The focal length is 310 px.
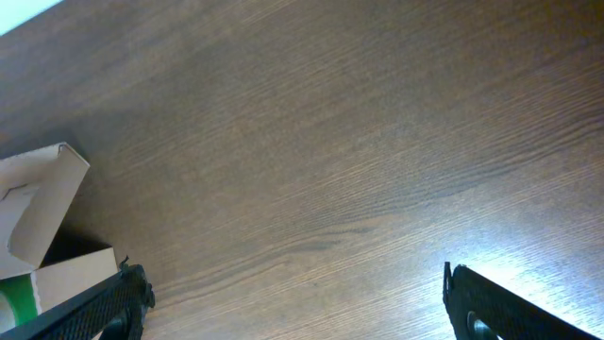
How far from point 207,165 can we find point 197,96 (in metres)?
0.085

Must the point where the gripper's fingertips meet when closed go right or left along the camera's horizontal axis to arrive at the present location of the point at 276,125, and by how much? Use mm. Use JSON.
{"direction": "left", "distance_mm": 26}

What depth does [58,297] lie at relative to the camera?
29.8 cm

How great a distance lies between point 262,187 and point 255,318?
0.499ft

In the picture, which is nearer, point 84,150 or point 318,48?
point 318,48

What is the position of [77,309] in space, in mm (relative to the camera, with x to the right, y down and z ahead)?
(-48, 31, 66)

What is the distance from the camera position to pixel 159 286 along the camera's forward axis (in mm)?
370

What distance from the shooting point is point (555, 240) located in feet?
1.028

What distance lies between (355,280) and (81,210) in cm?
35.1

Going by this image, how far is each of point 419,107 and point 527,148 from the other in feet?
0.389

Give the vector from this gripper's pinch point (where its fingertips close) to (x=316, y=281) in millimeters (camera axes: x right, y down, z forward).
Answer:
(20, 93, 250)

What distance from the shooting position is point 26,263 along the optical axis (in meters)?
0.275

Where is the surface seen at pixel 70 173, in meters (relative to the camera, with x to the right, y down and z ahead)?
(-0.261, 0.005, 0.345)

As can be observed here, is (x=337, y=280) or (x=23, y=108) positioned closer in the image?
(x=337, y=280)

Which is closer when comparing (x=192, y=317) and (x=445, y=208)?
(x=445, y=208)

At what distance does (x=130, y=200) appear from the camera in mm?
379

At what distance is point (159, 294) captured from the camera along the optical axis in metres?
0.370

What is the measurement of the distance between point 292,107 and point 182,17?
0.180 metres

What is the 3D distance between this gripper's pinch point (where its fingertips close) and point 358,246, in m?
0.259

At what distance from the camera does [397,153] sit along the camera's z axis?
337 mm

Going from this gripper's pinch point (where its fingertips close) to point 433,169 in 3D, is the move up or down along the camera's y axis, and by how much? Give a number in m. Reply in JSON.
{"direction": "up", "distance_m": 0.034}

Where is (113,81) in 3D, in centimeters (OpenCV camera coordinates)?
(-23.6, -11.1, 38.7)

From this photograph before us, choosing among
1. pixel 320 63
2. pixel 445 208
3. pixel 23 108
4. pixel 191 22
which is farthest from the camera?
pixel 23 108

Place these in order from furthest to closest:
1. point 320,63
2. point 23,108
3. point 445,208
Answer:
1. point 23,108
2. point 320,63
3. point 445,208

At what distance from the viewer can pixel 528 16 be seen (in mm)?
323

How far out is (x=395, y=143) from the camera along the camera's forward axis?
1.108ft

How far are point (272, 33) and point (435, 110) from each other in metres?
0.207
